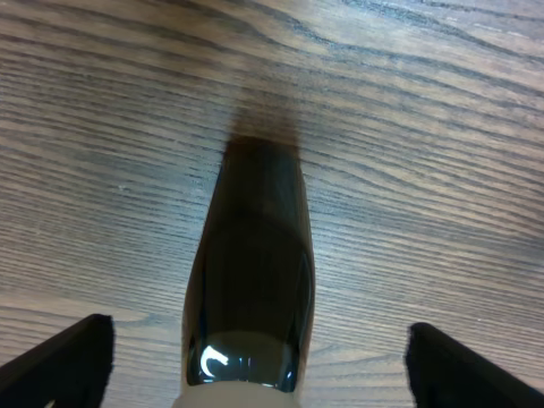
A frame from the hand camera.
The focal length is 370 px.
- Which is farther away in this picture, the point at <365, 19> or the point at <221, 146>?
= point at <221, 146>
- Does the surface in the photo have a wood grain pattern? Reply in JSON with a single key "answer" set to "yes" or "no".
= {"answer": "yes"}
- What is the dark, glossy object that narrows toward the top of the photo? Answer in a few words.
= A dark bottle
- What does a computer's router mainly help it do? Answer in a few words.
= Connect to a network
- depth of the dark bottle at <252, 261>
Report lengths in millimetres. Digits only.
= 90
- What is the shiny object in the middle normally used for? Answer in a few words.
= Holding liquid
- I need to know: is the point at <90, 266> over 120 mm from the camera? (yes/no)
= yes
